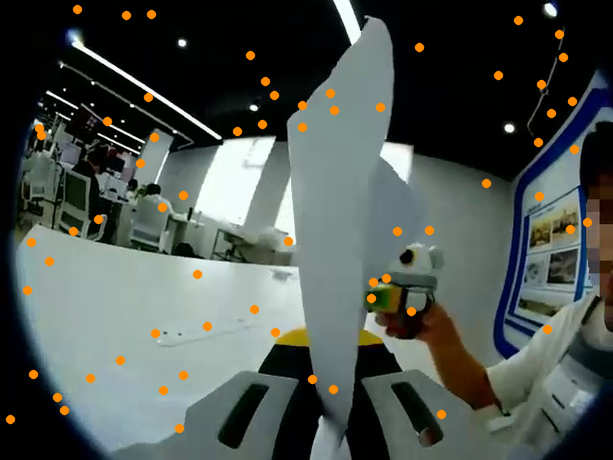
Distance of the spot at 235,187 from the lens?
about 3.57 m
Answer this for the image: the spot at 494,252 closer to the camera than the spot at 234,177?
yes
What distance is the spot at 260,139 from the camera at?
about 3.61 m
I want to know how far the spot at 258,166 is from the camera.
about 3.46 m
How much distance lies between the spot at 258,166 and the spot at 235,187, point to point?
about 0.62 m
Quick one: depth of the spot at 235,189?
about 3.54 m
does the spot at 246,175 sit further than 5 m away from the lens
no
